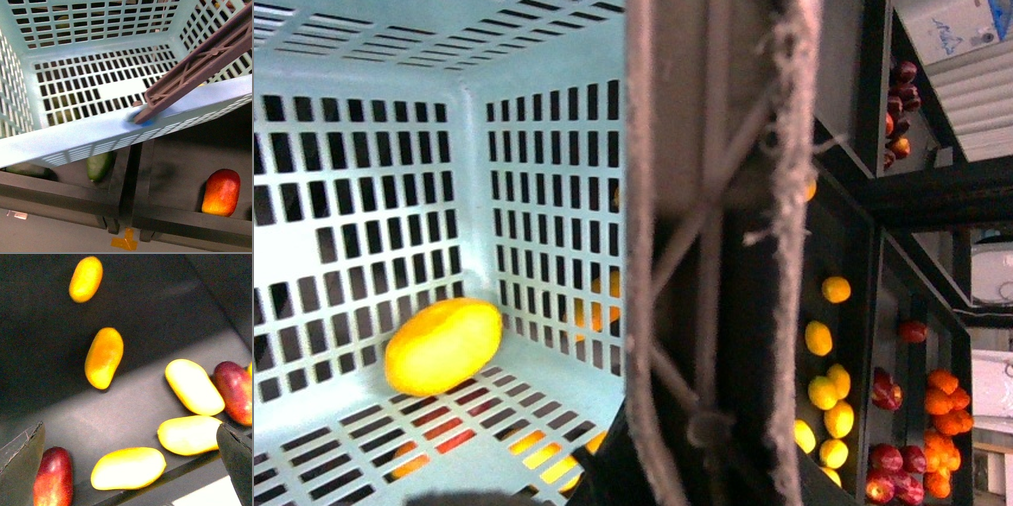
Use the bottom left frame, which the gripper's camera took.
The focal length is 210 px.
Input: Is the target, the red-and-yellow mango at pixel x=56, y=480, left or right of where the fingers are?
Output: Left
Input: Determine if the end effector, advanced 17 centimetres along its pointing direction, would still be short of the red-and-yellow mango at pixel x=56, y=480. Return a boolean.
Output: False
